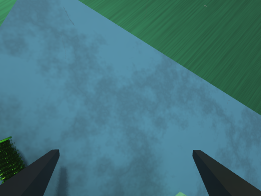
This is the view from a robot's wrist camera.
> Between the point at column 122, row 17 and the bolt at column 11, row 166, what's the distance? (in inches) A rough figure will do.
About 4 in apart.
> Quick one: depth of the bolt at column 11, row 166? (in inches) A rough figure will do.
Looks like 3 in.
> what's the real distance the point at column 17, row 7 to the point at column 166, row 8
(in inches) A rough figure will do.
I'd say 4 in.
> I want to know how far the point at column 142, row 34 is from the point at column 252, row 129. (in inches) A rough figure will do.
5 in or so.
